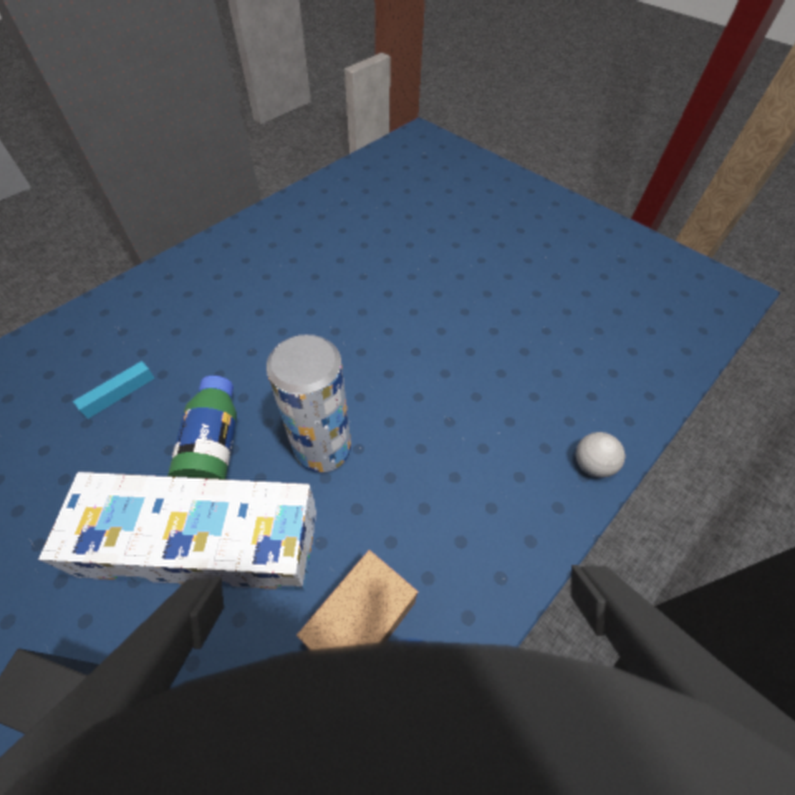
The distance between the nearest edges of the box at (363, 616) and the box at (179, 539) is 27 millimetres.
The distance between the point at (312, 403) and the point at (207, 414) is 130 millimetres.
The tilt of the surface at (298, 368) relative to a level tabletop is 0°.
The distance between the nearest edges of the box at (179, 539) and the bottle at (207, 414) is 9 millimetres.
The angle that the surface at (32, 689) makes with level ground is 0°.
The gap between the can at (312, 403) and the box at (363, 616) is 90 millimetres.
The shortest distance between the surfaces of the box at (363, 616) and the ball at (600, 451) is 186 millimetres.
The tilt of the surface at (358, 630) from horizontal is 0°.
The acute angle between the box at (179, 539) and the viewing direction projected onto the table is 90°.
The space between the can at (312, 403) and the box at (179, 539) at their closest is 33 millimetres.
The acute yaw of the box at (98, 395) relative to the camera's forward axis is 44°.
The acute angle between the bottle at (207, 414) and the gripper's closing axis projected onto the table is 90°.
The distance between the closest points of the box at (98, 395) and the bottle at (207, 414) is 65 millimetres.
